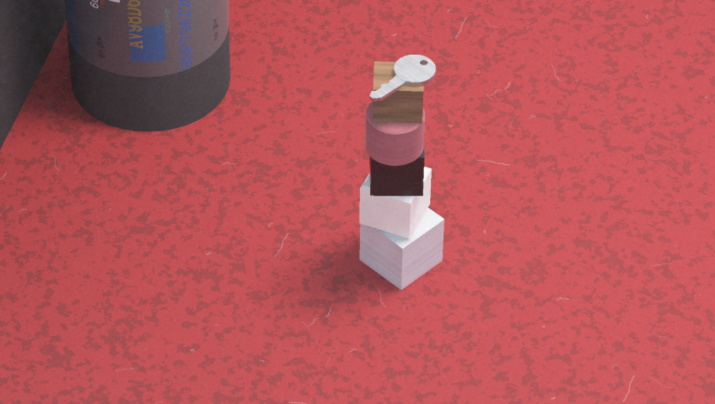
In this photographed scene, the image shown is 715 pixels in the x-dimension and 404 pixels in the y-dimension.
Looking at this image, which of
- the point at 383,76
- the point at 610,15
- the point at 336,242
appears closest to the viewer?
the point at 383,76

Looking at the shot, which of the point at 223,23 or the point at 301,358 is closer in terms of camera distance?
the point at 301,358

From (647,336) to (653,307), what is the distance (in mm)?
20

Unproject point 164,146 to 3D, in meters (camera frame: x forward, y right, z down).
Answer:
(1.487, -0.104, -0.030)

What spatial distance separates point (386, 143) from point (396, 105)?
21 mm

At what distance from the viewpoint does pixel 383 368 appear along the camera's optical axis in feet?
4.510

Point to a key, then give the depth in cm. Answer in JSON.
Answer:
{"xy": [407, 76], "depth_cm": 133.3}

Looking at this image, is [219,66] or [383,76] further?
[219,66]

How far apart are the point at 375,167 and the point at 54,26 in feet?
0.861

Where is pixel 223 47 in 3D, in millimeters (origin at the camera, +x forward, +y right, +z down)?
(1492, -72, -84)

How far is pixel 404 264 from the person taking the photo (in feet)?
4.598

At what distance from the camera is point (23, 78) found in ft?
4.923

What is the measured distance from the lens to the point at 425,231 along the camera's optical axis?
1401mm

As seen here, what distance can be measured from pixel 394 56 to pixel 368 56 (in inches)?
0.56

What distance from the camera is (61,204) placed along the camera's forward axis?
4.771 feet

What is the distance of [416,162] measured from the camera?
1.364m

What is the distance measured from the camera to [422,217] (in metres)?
1.408

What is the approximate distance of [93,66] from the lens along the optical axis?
1474 millimetres

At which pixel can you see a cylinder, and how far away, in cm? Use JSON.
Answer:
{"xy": [393, 140], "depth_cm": 134.3}
